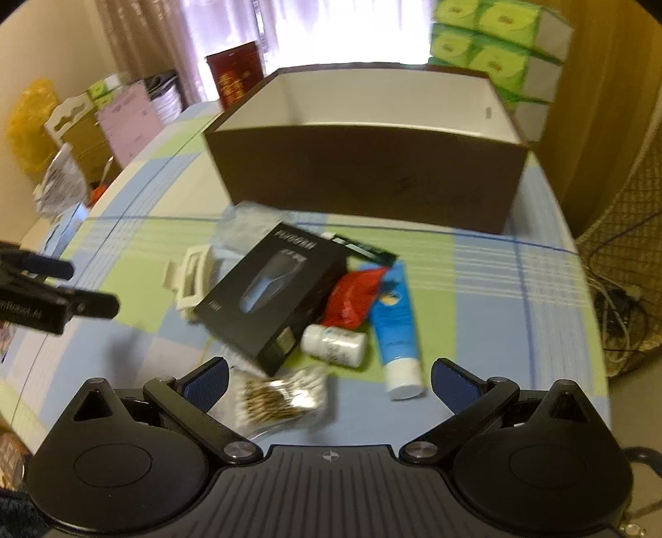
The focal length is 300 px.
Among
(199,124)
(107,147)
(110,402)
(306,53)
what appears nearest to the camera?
(110,402)

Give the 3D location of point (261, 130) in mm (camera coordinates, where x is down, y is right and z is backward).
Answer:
(-153, -67, -271)

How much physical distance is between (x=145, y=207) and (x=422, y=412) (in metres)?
0.475

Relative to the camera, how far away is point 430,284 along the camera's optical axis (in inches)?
11.13

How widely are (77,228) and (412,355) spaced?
2.872ft

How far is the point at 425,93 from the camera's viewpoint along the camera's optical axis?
0.395m

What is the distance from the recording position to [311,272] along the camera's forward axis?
0.253 meters

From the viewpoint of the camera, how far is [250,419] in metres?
0.206

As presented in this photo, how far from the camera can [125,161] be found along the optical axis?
0.995 meters

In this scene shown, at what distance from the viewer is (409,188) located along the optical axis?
0.291 metres

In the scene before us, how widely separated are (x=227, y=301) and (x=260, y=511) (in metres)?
0.217

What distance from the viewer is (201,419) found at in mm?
68

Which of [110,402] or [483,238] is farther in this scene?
[483,238]

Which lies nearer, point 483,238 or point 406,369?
point 406,369

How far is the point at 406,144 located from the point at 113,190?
0.548 meters

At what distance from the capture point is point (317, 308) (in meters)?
0.262

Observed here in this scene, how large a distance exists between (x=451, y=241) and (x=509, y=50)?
33.2 cm

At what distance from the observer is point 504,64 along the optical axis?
1.048 feet

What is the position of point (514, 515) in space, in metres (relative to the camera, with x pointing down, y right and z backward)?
(0.038, 0.031, -0.033)

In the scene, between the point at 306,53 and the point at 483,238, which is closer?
the point at 483,238

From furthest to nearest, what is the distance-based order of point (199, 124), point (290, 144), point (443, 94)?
point (199, 124) → point (443, 94) → point (290, 144)

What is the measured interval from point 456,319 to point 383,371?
82mm

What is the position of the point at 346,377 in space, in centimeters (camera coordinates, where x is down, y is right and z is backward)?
(7.3, 1.4, -24.1)
